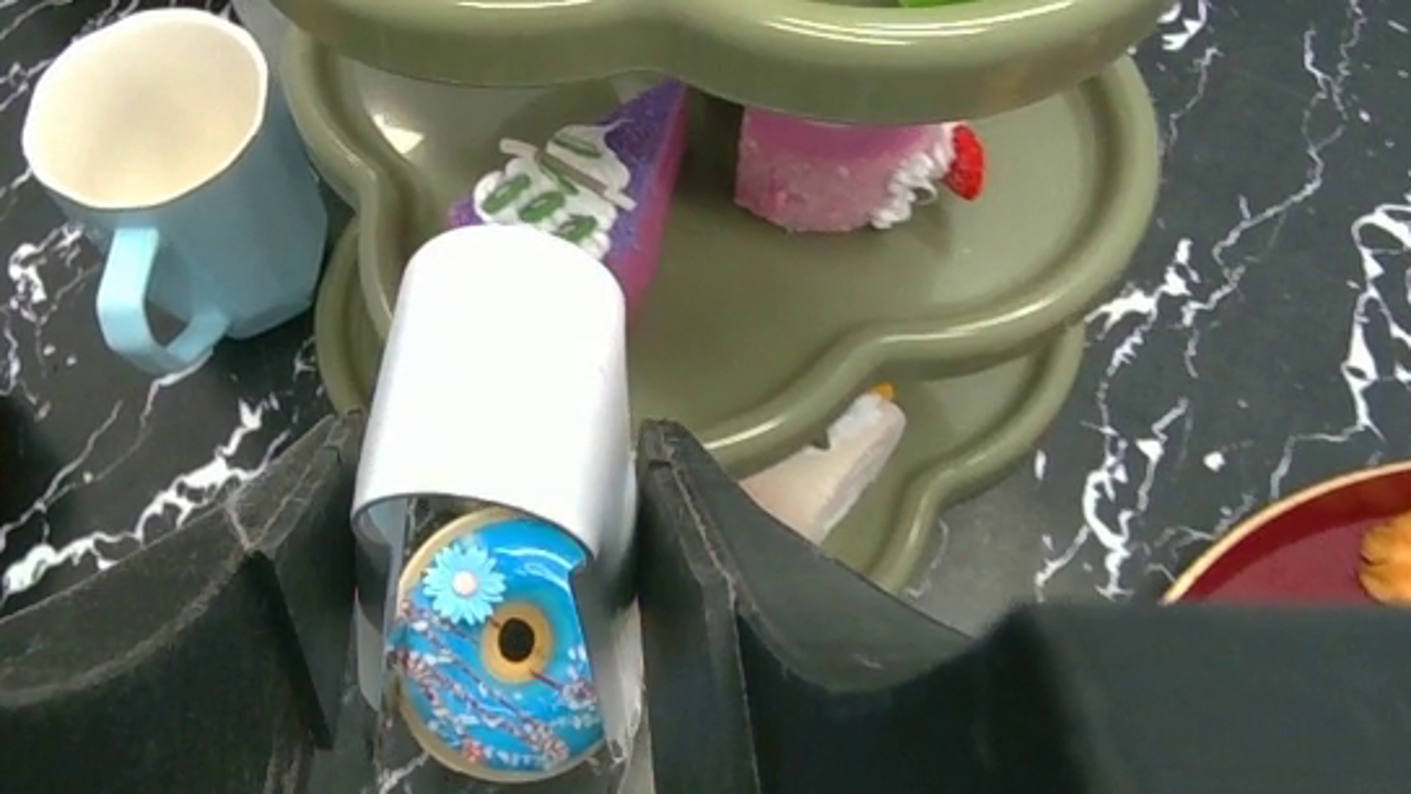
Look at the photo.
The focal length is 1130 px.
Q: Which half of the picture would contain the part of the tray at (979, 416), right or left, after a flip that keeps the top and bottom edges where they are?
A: Left
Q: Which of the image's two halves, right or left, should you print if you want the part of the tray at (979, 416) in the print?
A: Right
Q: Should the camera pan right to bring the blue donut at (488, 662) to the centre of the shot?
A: No
